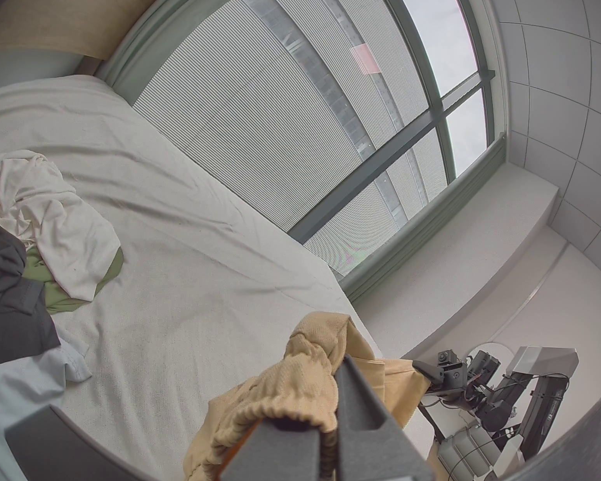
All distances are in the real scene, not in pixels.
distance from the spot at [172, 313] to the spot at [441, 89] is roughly 2.2 m
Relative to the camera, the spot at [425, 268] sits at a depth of 1.8 m.
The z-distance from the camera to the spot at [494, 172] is 1.7 m.
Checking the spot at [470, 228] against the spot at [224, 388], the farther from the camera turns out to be the spot at [470, 228].
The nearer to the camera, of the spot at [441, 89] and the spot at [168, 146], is the spot at [168, 146].
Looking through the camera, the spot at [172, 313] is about 0.3 m away.
